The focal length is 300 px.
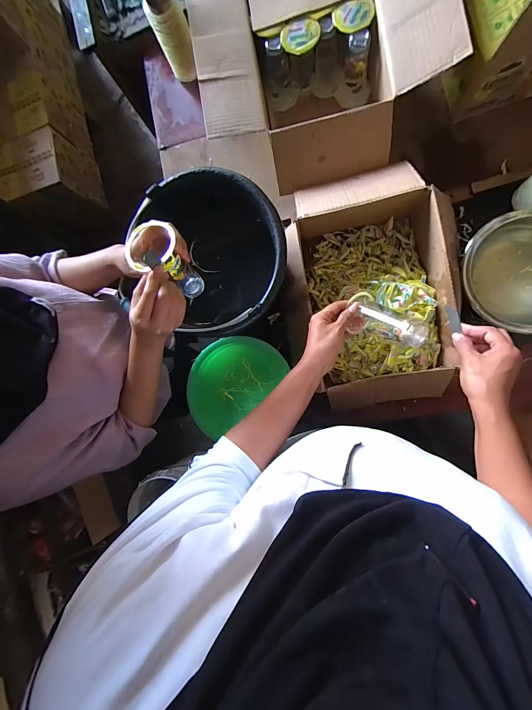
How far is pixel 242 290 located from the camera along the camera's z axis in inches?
28.42

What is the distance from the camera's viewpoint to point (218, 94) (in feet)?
1.875

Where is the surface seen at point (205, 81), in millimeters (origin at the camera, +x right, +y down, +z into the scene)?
(-115, -520, 569)

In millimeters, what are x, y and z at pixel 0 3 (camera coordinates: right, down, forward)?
(-965, -1274, 1085)

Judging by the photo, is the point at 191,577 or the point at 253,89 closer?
the point at 191,577

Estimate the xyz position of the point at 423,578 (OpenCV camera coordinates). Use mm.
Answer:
(102, 144, 193)

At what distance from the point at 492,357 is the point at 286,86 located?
702 mm

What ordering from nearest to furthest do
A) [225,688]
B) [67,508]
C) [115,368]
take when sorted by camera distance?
[225,688], [115,368], [67,508]

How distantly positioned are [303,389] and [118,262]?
1.116 feet

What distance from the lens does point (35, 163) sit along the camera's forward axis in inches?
43.64

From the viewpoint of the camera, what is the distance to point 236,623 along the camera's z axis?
0.171 metres

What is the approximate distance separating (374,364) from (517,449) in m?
0.295

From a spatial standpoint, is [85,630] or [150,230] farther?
[150,230]

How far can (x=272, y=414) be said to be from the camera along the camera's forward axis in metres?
0.451

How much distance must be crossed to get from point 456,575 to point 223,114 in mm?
745

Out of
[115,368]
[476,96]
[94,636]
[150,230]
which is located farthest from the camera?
[476,96]

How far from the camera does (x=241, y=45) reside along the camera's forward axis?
0.579 m

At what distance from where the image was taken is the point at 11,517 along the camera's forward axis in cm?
83.1

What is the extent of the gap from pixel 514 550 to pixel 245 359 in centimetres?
52.8

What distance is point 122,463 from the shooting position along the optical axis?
45.4cm

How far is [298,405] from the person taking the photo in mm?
453

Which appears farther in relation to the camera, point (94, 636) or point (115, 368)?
point (115, 368)

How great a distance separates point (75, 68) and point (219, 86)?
146.0cm
